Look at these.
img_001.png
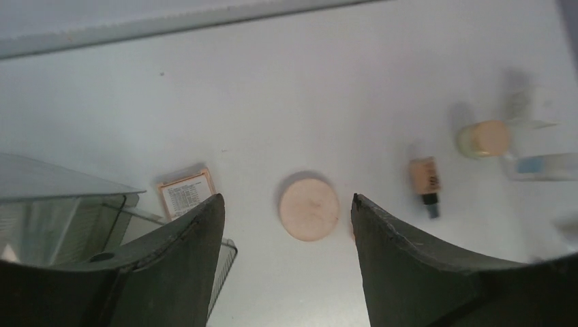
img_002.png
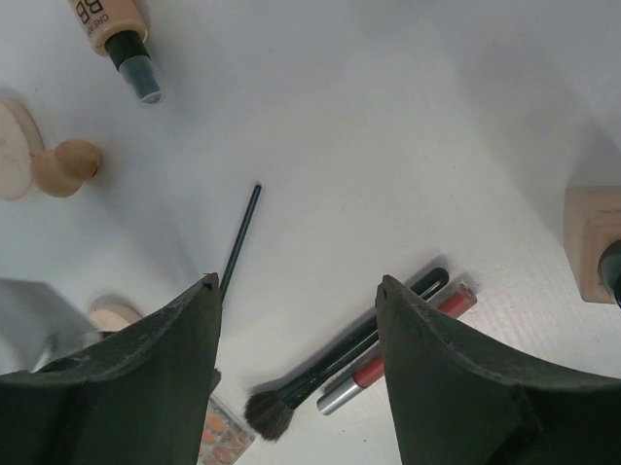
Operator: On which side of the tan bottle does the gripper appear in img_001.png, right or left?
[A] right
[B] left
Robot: B
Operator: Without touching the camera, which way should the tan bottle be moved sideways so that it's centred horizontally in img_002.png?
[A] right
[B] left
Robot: A
